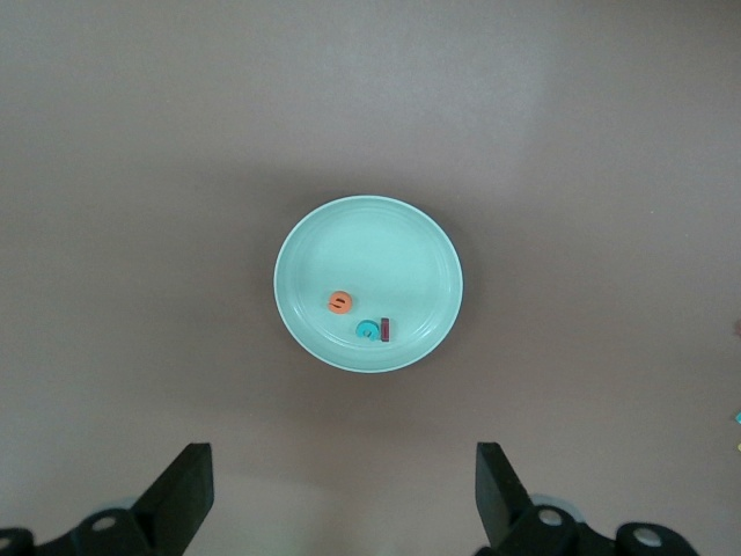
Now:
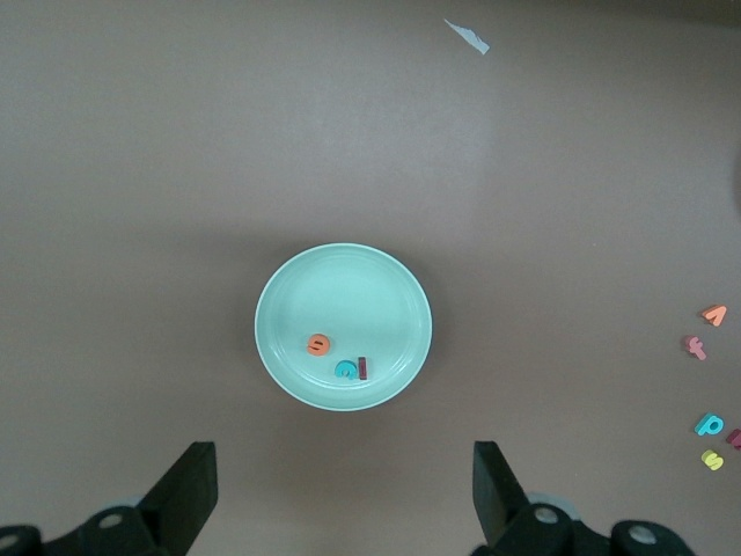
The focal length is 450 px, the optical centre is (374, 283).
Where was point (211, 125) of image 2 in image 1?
[233, 55]
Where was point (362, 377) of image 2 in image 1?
[384, 338]
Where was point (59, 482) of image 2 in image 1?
[79, 419]
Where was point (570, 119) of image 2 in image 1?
[641, 65]
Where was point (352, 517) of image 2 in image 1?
[365, 475]
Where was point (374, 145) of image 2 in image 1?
[413, 86]
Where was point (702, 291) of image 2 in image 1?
out of view
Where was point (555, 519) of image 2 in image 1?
on the gripper
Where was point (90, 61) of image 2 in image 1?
out of view
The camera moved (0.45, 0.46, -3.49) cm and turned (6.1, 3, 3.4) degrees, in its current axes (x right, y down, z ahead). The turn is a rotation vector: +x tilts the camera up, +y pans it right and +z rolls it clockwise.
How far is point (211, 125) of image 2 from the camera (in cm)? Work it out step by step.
In image 1: (233, 55)
Lens distortion: small
With the camera's turn undone = (233, 55) rotated by (-6.1, -3, -3.4) degrees = (202, 118)
Parallax in x = 202 - 211 = -9 px, too small to triangulate
Depth ~ 47.4 cm
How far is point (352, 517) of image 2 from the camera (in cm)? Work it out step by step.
In image 1: (365, 475)
Lens distortion: small
With the camera's turn undone = (365, 475) rotated by (-6.1, -3, -3.4) degrees = (354, 536)
Parallax in y = 536 - 517 = 19 px
Pixels from centre = 536 - 283 = 253 px
Depth = (focal length * move down - pixels from centre * move ahead) / parallax = (450 * 0.46 - 253 * (-3.49)) / 19 = (207 - (-882.97)) / 19 = 1089.97 / 19 = 57.4 cm
